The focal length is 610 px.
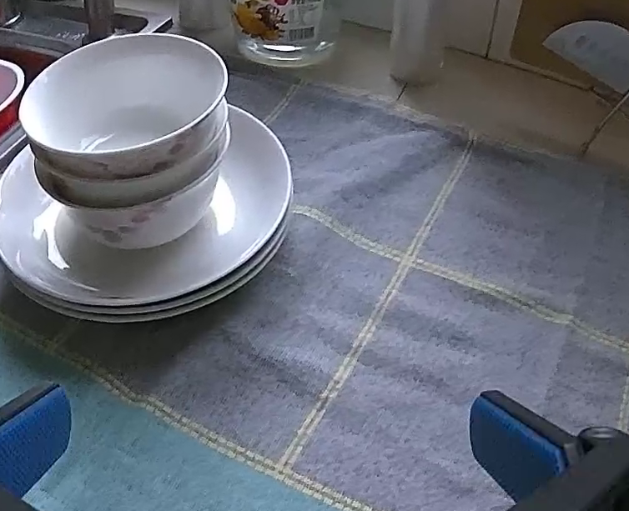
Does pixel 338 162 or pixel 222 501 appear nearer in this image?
pixel 222 501

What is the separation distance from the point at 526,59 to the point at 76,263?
1.179 ft

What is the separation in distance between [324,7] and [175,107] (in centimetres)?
22.4

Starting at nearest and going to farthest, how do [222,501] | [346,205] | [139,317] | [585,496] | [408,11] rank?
[585,496], [222,501], [139,317], [346,205], [408,11]

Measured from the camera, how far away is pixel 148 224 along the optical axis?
1.051 ft

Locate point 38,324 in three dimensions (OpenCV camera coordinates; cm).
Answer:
(-15.9, 4.1, 33.2)

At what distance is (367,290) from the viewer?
1.186 ft

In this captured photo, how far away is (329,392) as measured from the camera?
1.031 ft

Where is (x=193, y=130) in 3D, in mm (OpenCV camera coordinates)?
(-58, -61, 293)

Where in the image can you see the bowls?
(125, 136)

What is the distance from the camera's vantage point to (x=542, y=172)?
1.442 ft

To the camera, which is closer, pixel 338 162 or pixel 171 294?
pixel 171 294

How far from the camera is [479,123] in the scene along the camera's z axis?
0.48m

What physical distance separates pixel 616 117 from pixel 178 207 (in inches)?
15.10

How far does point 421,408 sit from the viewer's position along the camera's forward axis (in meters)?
0.31

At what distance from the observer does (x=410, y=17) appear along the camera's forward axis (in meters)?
0.48

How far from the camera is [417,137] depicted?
0.46 m

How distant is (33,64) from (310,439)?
1.537ft
